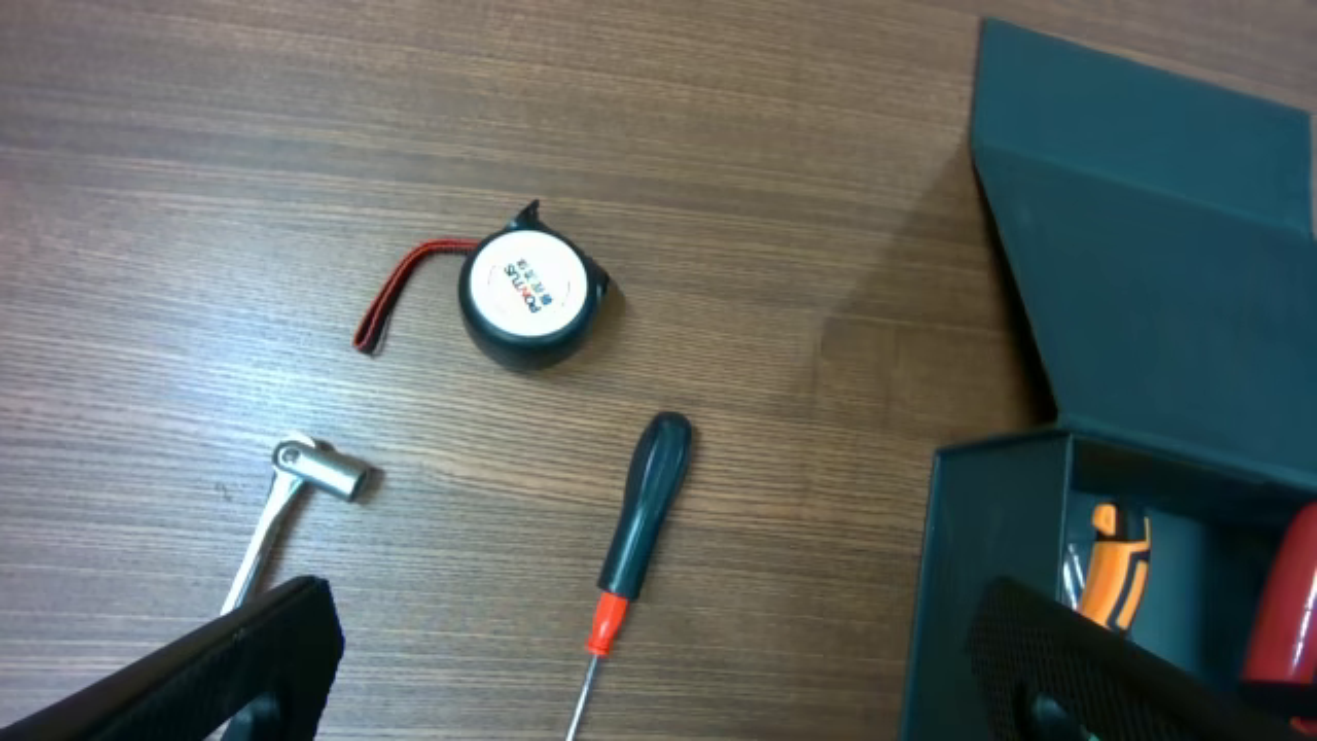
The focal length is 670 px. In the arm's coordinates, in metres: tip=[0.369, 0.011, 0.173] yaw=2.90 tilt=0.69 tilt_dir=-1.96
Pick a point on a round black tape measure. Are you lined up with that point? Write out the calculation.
Round black tape measure: at (531, 287)
Where the gripper would land if lowered vertically: (602, 555)
Offset right in the image ≈ -0.032 m
Offset up in the image ≈ 0.100 m
Image right, in the arm's axes = (cos(yaw), sin(yaw)) = (cos(2.90), sin(2.90)) = (-0.971, 0.239)
Image up, in the arm's axes = (-sin(yaw), cos(yaw)) = (-0.239, -0.971)
Move = offset right * image right + offset up * image up = -0.032 * (-0.971, 0.239) + 0.100 * (-0.239, -0.971) = (0.007, -0.105) m
Goal = tip + move = (0.369, 0.011) + (0.007, -0.105) = (0.376, -0.094) m
Length of the move = sqrt(0.007^2 + (-0.105)^2) = 0.105 m
Lined up (within 0.02 m)? 0.105 >= 0.02, so no
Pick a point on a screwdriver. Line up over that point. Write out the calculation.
Screwdriver: at (661, 460)
Where the gripper would land if lowered vertically: (602, 555)
Offset right in the image ≈ 0.022 m
Offset up in the image ≈ 0.037 m
Image right, in the arm's axes = (cos(yaw), sin(yaw)) = (cos(2.90), sin(2.90)) = (-0.971, 0.239)
Image up, in the arm's axes = (-sin(yaw), cos(yaw)) = (-0.239, -0.971)
Move = offset right * image right + offset up * image up = 0.022 * (-0.971, 0.239) + 0.037 * (-0.239, -0.971) = (-0.030, -0.031) m
Goal = tip + move = (0.369, 0.011) + (-0.030, -0.031) = (0.339, -0.020) m
Length of the move = sqrt((-0.030)^2 + (-0.031)^2) = 0.043 m
Lined up already (within 0.02 m)? 0.043 >= 0.02, so no
